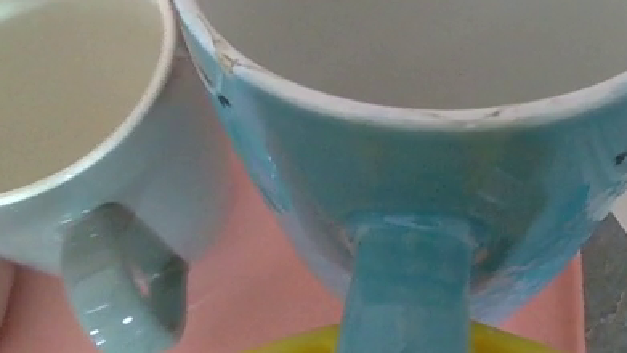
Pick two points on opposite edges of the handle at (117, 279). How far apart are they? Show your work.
Real size ≈ 3.7 cm
Edges: (68, 230), (176, 339)
Apparent size = sqrt((176 - 68)^2 + (339 - 230)^2) = 153 px
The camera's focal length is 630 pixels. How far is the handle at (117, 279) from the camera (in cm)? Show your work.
Depth = focal length * real size / apparent size = 630 * 3.7 / 153 = 15.2 cm
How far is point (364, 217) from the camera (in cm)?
8.0
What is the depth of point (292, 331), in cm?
21.9
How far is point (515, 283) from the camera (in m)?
0.10
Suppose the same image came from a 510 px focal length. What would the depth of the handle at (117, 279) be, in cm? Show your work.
Depth = focal length * real size / apparent size = 510 * 3.7 / 153 = 12.3 cm
